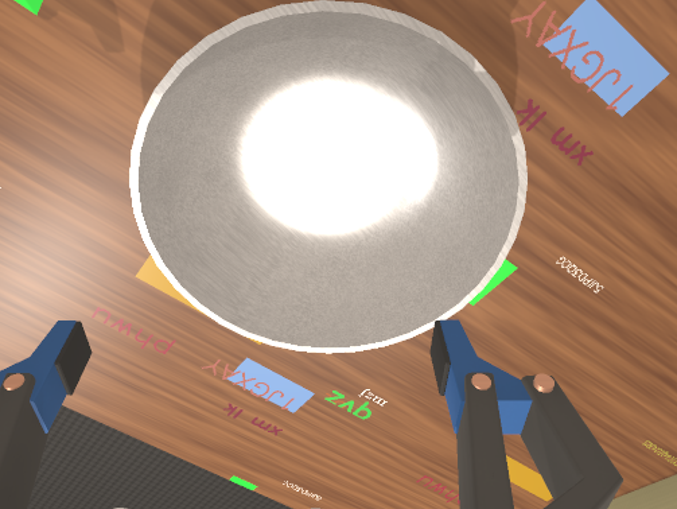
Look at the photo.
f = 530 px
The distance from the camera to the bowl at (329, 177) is 227 mm.
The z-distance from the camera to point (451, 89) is 186 mm.
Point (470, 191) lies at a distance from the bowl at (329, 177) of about 59 mm.
